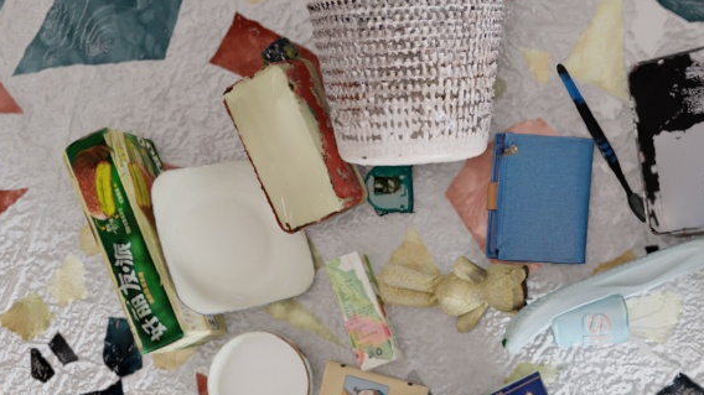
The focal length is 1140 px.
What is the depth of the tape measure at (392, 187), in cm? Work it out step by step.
Edge pixels: (365, 186), (413, 186)
Physical size ≈ 5.1 cm
Size in pixels = 413 - 365 = 48 px
Distance = focal length * physical size / size in pixels = 1140 * 5.1 / 48 = 121.1 cm
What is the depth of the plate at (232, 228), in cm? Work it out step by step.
Edge pixels: (215, 163), (251, 308)
Physical size ≈ 16.0 cm
Size in pixels = sqrt((251 - 215)^2 + (308 - 163)^2) = 149 px
Distance = focal length * physical size / size in pixels = 1140 * 16.0 / 149 = 122.4 cm
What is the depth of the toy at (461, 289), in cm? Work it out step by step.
Edge pixels: (378, 281), (525, 302)
Physical size ≈ 15.3 cm
Size in pixels = sqrt((525 - 378)^2 + (302 - 281)^2) = 148 px
Distance = focal length * physical size / size in pixels = 1140 * 15.3 / 148 = 117.9 cm
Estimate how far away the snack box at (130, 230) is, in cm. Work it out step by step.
Edge pixels: (100, 128), (185, 348)
Physical size ≈ 25.3 cm
Size in pixels = sqrt((185 - 100)^2 + (348 - 128)^2) = 236 px
Distance = focal length * physical size / size in pixels = 1140 * 25.3 / 236 = 122.2 cm
